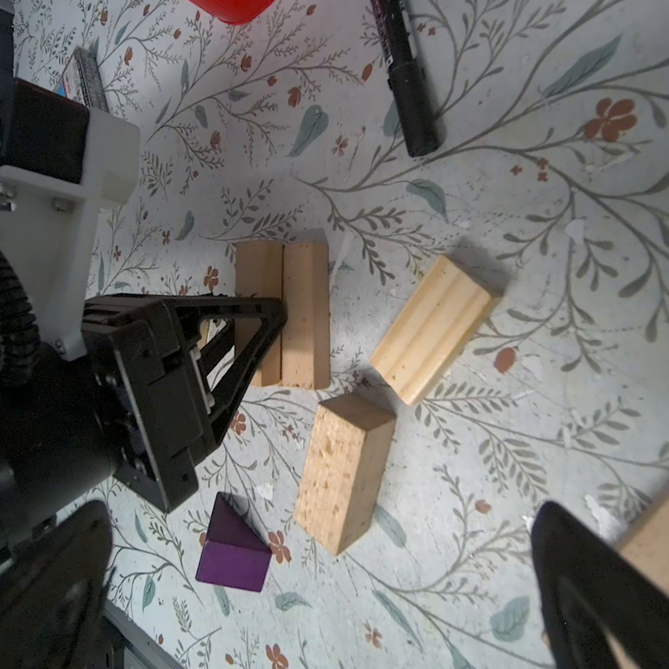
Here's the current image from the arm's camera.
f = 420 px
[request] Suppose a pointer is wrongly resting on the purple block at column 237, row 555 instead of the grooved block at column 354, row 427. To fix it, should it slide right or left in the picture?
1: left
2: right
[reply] 2
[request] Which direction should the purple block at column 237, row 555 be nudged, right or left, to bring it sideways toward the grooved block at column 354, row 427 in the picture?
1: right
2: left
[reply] 1
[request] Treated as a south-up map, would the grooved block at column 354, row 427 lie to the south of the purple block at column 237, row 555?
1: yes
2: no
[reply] 1
